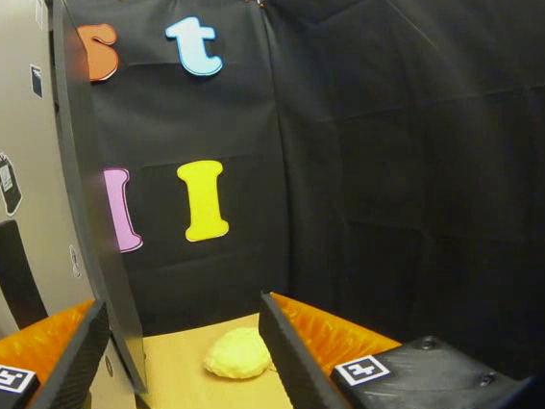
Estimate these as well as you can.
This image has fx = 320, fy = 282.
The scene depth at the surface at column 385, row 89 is 0.71m.
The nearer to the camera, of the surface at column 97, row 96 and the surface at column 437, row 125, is the surface at column 437, row 125.
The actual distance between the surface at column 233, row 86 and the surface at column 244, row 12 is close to 0.38m.
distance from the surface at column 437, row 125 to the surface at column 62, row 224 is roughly 0.74m
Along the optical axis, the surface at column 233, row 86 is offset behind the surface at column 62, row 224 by 0.71m.
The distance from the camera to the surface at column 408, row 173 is 0.73m.
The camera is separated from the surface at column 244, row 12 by 1.00m.
